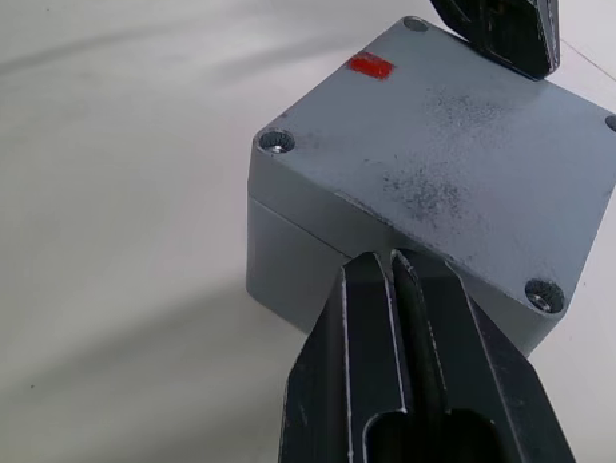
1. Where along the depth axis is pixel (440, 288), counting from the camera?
8.6 cm
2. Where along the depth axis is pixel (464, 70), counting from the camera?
14.0 cm
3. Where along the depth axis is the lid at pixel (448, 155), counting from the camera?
11.5 cm
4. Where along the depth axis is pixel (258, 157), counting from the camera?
10.8 cm
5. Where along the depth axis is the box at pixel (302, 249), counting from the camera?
11.8 cm
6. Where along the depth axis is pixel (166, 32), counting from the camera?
22.6 cm
